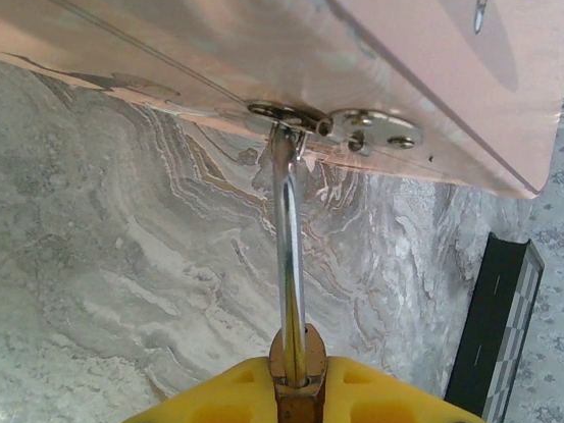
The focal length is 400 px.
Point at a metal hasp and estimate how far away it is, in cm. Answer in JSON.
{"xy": [286, 144], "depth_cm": 6.7}
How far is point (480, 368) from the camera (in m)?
0.430
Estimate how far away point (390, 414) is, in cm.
7.0
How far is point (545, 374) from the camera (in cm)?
63.8
